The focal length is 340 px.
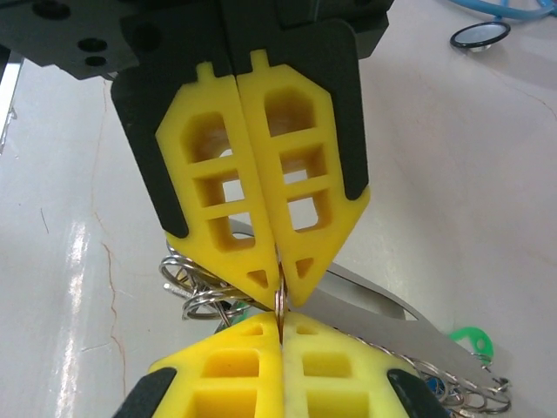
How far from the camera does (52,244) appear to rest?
180 mm

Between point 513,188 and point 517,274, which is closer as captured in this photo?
point 517,274

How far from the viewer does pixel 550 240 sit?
227 millimetres

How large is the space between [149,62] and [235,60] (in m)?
0.018

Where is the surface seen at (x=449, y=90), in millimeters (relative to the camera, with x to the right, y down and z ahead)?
(143, -98, 281)

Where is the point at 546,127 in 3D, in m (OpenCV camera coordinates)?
(0.222, -0.067, 0.278)

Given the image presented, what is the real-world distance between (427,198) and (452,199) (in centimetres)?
1.8

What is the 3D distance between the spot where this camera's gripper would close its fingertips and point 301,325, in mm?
13

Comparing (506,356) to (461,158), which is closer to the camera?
(506,356)

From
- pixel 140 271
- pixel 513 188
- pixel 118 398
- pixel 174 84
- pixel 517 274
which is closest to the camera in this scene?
pixel 174 84

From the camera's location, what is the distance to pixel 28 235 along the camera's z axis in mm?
180

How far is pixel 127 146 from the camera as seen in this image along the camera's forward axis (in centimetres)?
21.3

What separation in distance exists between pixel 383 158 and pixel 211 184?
0.181 m

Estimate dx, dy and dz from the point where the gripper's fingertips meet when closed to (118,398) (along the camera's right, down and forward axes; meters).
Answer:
(-0.073, 0.052, 0.059)

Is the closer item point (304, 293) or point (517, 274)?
point (304, 293)

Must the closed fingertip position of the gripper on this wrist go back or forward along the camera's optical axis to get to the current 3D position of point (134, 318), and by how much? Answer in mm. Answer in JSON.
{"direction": "forward", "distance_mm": 75}

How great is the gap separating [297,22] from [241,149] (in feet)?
0.094

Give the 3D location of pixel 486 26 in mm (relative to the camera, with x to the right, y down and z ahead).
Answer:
(187, -163, 303)

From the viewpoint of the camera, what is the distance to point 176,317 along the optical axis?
0.172 meters

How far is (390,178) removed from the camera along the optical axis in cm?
23.1

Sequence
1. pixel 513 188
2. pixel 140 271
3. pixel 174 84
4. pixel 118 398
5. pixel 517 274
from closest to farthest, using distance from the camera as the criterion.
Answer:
pixel 174 84 → pixel 118 398 → pixel 140 271 → pixel 517 274 → pixel 513 188

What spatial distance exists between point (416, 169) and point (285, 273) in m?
0.183

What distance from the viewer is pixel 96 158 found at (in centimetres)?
20.6

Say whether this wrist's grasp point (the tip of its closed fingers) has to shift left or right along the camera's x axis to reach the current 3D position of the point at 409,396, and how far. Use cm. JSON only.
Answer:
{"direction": "right", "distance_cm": 2.0}

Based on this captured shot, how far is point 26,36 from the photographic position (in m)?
0.071

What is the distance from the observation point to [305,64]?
73 millimetres

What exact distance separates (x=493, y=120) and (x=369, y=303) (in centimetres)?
19.6
